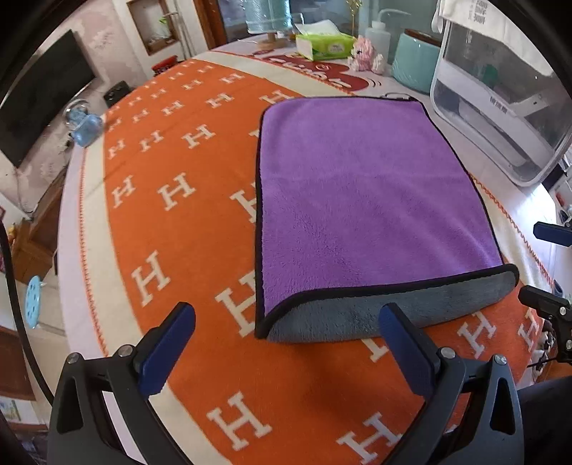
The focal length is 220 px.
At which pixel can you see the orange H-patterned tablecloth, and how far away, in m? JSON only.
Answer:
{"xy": [186, 222], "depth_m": 0.232}

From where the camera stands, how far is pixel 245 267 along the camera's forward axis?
0.202m

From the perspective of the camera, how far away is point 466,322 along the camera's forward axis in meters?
0.152

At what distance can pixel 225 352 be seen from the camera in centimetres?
17.2

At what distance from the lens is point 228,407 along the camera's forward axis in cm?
14.9

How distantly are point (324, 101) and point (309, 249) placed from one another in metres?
0.253

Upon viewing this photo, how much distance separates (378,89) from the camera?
0.323 metres

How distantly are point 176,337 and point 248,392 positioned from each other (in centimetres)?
10.9

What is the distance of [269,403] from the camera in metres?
0.149

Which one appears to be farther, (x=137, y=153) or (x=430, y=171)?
(x=137, y=153)

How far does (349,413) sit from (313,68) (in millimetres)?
584

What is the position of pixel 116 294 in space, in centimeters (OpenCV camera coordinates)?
(-20.3, 6.3, 20.4)

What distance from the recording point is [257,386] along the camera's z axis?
15.7 cm

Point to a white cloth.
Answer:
(503, 25)

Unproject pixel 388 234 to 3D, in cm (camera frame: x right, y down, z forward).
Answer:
(10.0, -0.7, 19.5)

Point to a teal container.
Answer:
(415, 66)

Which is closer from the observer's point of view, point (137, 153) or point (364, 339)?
point (364, 339)

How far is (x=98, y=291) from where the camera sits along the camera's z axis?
208mm

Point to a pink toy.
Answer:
(366, 54)

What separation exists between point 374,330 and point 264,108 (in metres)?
0.343

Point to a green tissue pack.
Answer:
(325, 45)

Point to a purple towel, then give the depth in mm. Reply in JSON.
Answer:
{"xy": [361, 193], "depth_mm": 217}

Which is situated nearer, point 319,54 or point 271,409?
point 271,409
